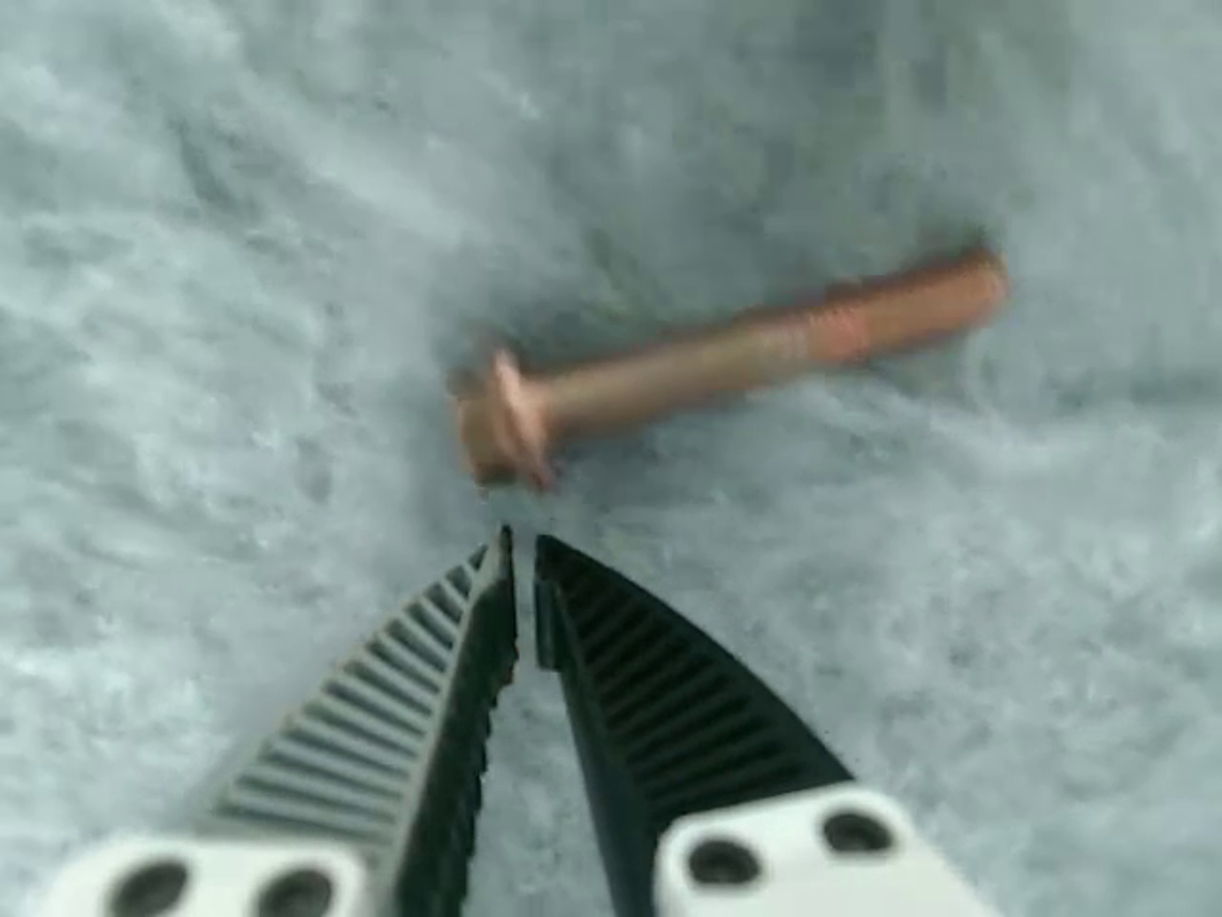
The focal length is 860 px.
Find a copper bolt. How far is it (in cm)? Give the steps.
Pixel: (734, 354)
Opposite edges: (458, 431), (990, 316)
Size in the image = sqrt((990 - 458)^2 + (431 - 316)^2) = 544 px
Real size: about 7.8 cm
Distance from the camera = focal length * real size / size in the image = 860 * 7.8 / 544 = 12.3 cm
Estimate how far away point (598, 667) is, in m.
0.103
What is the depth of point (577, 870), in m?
0.156
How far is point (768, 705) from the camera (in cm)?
9.2
